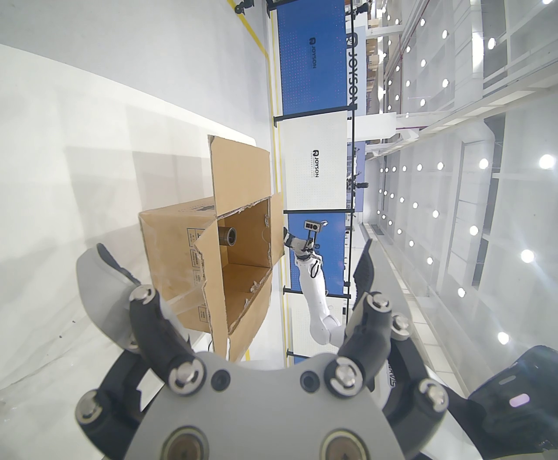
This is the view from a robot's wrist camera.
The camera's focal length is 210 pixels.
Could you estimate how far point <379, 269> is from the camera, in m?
0.10

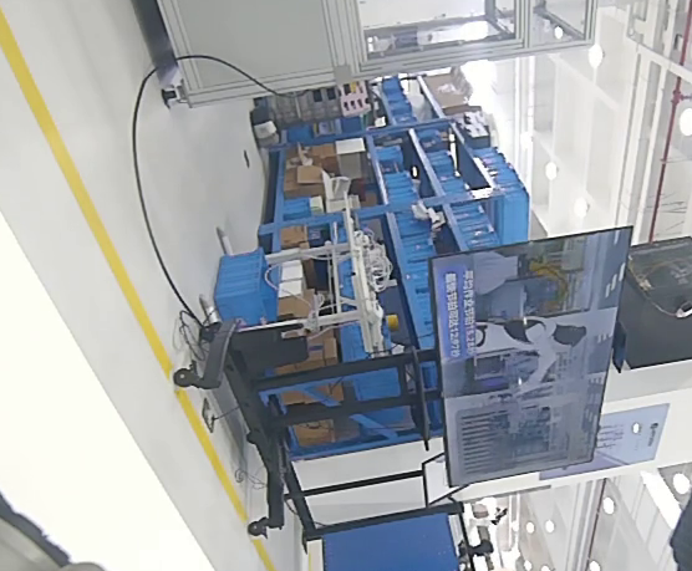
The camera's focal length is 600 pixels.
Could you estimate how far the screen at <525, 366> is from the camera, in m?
2.75

